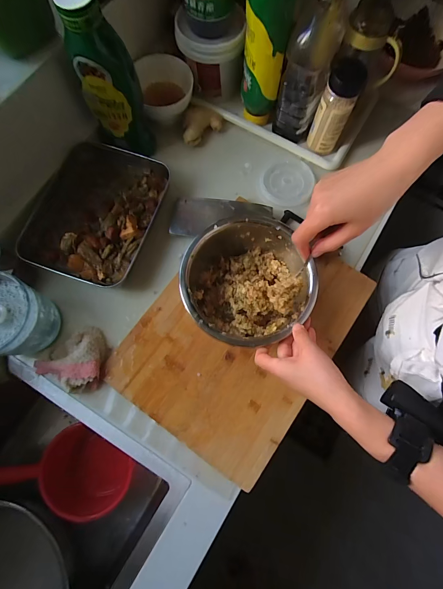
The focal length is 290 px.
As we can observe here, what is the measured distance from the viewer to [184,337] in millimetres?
488

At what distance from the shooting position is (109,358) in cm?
48.3

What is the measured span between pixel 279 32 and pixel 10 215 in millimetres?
560

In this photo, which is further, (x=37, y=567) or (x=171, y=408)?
(x=37, y=567)

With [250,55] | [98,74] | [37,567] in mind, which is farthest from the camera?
[37,567]

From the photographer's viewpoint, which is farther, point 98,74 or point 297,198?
point 297,198

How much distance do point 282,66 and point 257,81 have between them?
4.4 centimetres

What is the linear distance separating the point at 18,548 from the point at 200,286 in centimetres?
60.8

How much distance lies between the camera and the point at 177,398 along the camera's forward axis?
455 millimetres

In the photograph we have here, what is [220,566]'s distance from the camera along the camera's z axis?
1178mm

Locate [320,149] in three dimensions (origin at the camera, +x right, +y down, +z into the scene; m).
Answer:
(0.196, -0.288, 0.592)

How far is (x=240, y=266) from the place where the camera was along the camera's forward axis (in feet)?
1.617

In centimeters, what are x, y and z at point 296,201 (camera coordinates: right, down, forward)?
(14.3, -17.7, 56.9)

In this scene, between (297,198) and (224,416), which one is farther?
(297,198)

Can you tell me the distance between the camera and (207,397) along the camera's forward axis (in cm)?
45.7

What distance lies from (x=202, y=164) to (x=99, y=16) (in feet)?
0.863

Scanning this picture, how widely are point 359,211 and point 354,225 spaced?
16mm

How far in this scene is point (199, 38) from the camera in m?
0.546

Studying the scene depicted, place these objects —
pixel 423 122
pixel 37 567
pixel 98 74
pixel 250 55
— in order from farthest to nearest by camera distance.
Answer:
1. pixel 37 567
2. pixel 250 55
3. pixel 98 74
4. pixel 423 122

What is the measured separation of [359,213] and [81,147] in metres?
0.524

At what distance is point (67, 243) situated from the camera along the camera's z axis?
520mm

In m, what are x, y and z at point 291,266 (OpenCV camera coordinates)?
(0.116, -0.046, 0.484)

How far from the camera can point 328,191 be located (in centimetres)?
30.3
